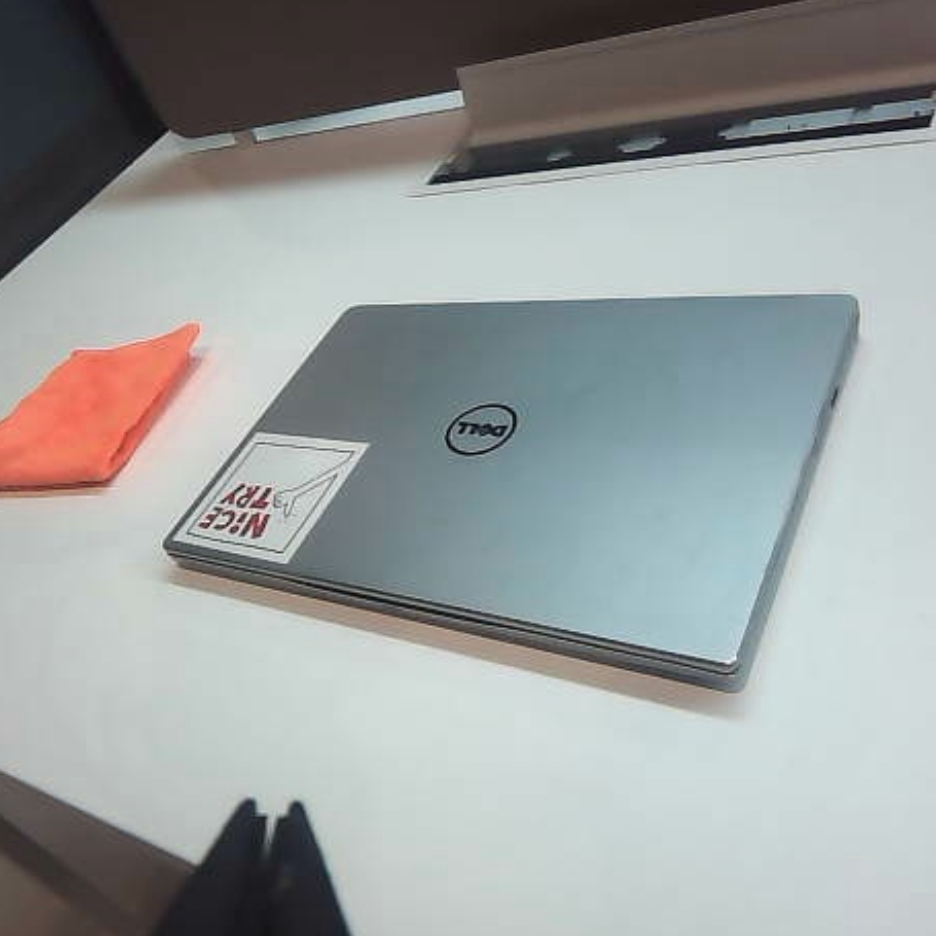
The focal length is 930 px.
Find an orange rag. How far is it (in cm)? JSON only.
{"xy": [77, 428], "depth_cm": 70.5}
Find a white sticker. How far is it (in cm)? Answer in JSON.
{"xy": [282, 480], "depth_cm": 54.3}
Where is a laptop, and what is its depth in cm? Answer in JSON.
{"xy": [562, 476], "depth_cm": 45.4}
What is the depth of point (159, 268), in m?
0.912
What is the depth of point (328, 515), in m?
0.503
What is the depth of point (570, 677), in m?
0.393
